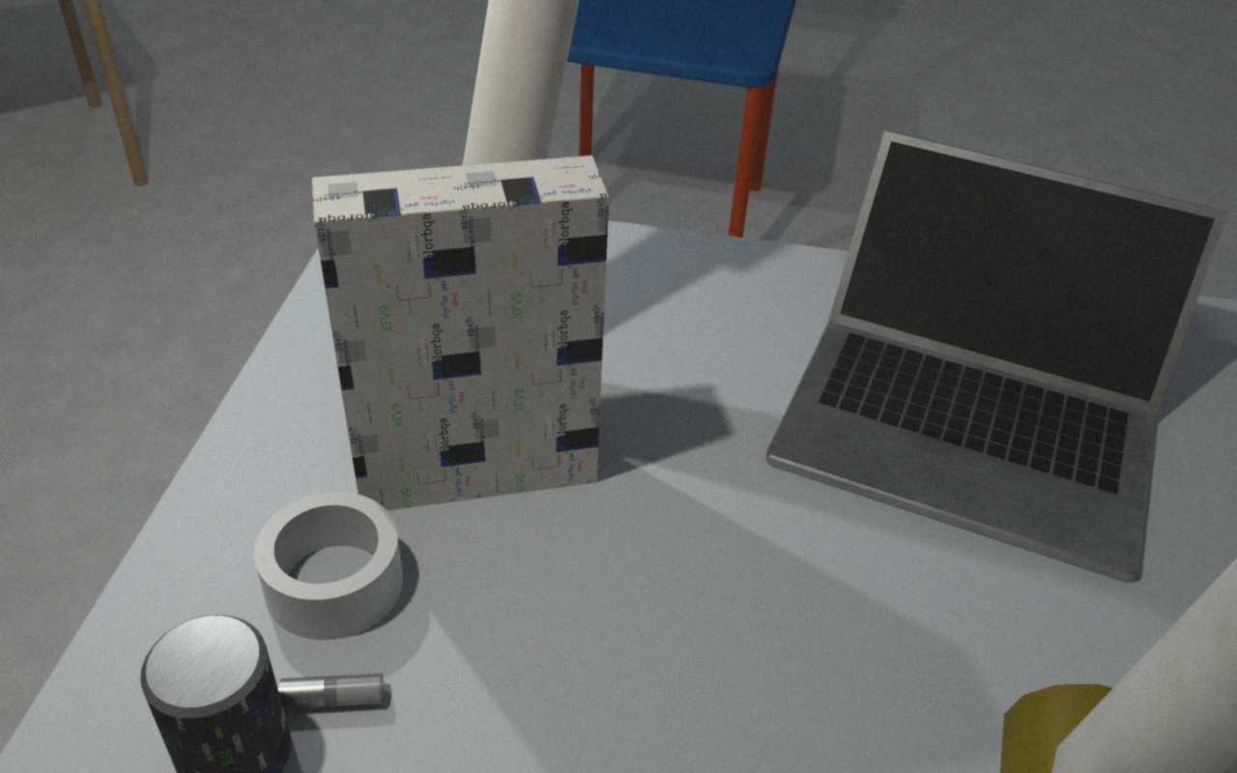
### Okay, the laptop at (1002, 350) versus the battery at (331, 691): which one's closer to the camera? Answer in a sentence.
Of the laptop at (1002, 350) and the battery at (331, 691), the lower depth value goes to the battery.

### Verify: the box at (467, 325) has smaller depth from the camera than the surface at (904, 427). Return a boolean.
True

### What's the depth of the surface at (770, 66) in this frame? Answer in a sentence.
The surface at (770, 66) is at a depth of 75.0 inches.

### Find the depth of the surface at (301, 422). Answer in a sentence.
From where the picture was taken, the surface at (301, 422) is about 39.6 inches away.

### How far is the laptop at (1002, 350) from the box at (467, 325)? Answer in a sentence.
The box at (467, 325) lies at a distance from the laptop at (1002, 350) of about 21.2 inches.

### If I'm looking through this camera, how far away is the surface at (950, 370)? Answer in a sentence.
From where the picture was taken, the surface at (950, 370) is about 42.4 inches away.

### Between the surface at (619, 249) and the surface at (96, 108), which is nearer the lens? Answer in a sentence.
Weighing the surface at (96, 108) against the surface at (619, 249) for camera distance, the nearer is the surface at (619, 249).

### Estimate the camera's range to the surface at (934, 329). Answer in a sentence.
The surface at (934, 329) sits 43.2 inches from the camera.

